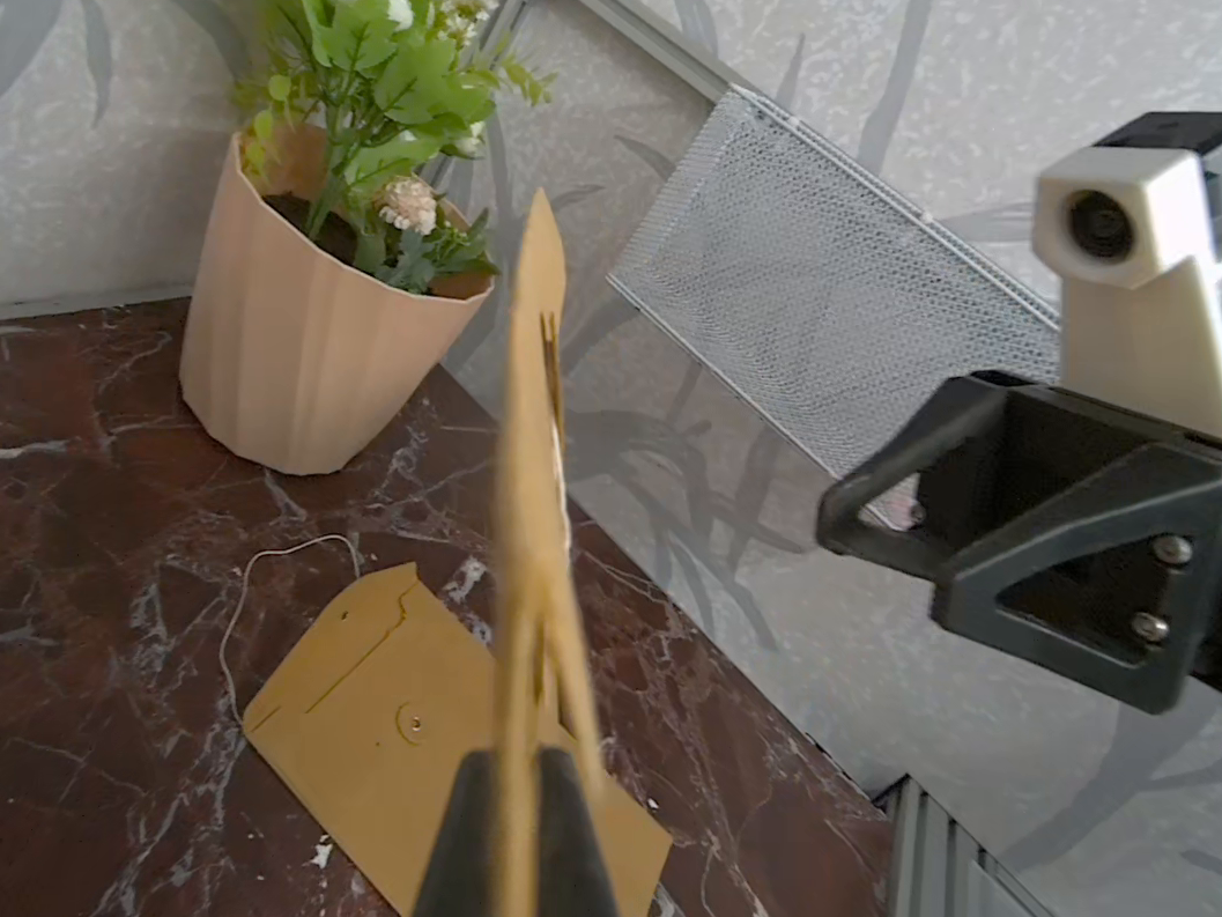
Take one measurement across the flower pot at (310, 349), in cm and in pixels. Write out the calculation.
Real span: about 16.3 cm
Edges: (196, 274), (411, 392)
Span in the image = sqrt((411 - 196)^2 + (392 - 274)^2) = 245 px
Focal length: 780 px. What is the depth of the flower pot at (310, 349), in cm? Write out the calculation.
Distance from the camera = focal length * real span / span in the image = 780 * 16.3 / 245 = 51.9 cm
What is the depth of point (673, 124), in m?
0.74
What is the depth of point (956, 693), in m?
0.68
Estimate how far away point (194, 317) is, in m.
0.55
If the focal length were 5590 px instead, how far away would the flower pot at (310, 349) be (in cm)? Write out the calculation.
Distance from the camera = focal length * real span / span in the image = 5590 * 16.3 / 245 = 371.9 cm
